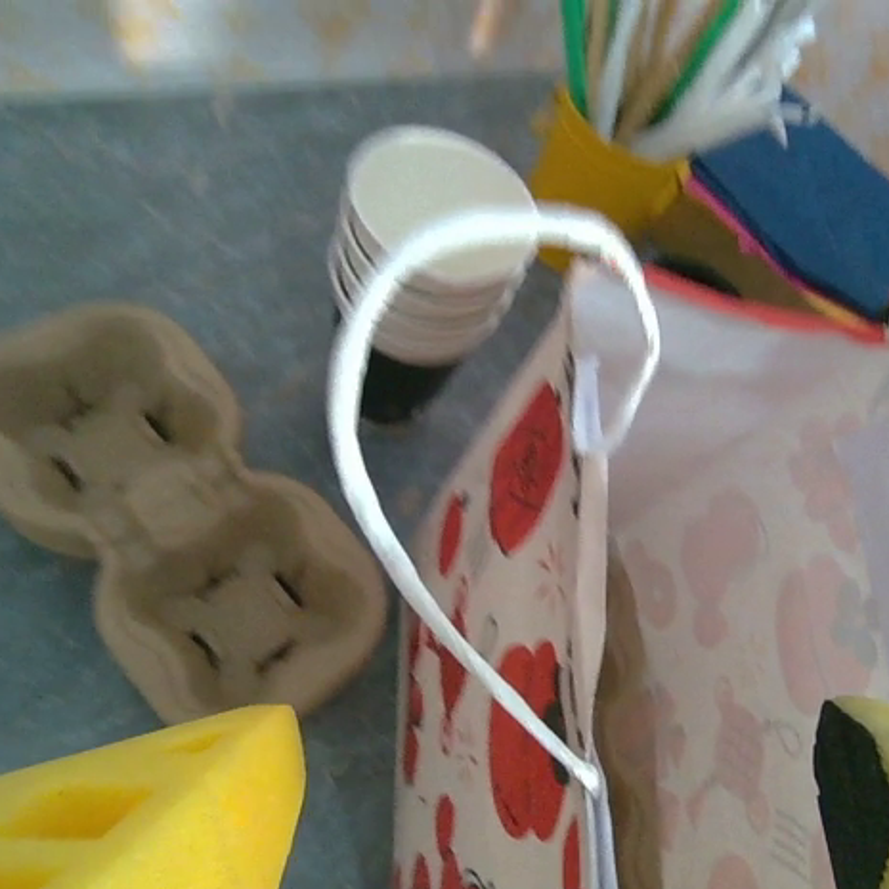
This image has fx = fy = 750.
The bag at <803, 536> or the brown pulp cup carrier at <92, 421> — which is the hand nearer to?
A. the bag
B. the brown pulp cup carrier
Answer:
A
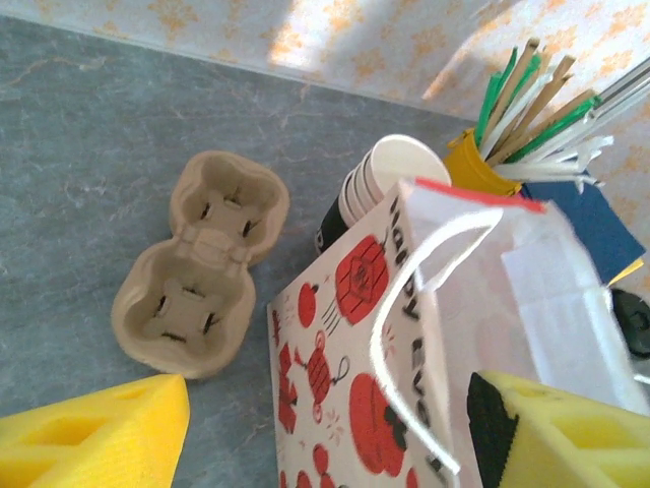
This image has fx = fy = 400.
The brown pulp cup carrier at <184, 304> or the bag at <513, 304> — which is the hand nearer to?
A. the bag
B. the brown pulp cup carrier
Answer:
A
